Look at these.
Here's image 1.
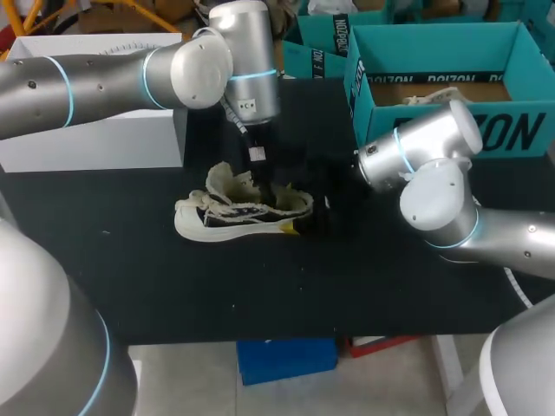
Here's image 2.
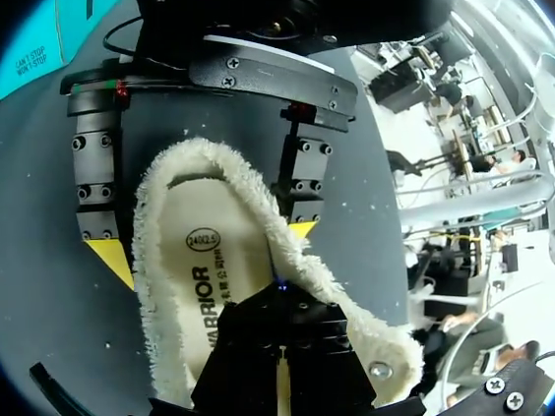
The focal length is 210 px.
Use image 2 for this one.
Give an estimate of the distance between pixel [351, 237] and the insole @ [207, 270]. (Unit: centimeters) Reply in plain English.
14.0 centimeters
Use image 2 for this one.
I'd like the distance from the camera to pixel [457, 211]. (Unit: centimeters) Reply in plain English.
The depth is 65.0 centimeters.
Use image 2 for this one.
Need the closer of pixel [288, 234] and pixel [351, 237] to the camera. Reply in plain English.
The closer one is pixel [288, 234].
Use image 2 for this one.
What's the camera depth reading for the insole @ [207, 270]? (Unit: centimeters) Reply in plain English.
The camera is 9.6 centimeters from the insole @ [207, 270].
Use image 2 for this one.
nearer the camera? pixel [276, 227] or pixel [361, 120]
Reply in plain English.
Looks like pixel [276, 227].
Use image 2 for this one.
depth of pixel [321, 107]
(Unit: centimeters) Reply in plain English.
Around 8.0 centimeters.
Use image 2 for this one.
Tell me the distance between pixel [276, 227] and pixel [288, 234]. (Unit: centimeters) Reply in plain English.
About 0.7 centimeters.
